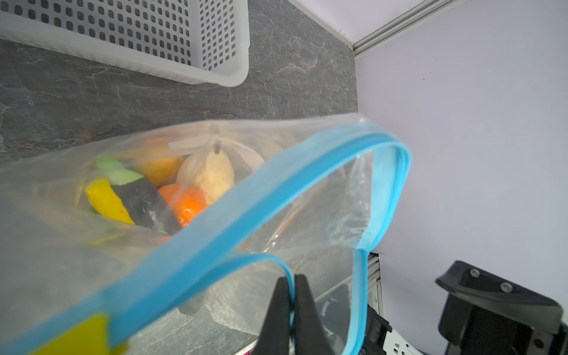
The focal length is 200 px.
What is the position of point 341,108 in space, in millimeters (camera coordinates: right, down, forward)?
(172, -196, 634)

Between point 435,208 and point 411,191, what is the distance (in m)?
0.077

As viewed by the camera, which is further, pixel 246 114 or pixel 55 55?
pixel 246 114

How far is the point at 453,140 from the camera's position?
0.567 metres

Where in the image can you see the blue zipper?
(245, 215)

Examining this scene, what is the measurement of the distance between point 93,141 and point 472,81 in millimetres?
816

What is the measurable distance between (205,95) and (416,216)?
0.674 meters

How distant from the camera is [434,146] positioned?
59.8 cm

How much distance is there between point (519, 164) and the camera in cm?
48.1

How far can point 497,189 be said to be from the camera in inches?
19.99

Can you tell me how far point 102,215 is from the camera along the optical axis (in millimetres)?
234

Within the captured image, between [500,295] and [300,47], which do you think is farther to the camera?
[300,47]

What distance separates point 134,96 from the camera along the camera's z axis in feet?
0.915

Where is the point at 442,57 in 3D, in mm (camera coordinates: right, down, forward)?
(449, -319, 579)

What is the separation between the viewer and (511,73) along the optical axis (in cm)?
48.6

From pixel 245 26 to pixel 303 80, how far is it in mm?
259

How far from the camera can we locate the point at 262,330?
0.209ft

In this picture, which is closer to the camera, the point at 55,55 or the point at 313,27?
the point at 55,55
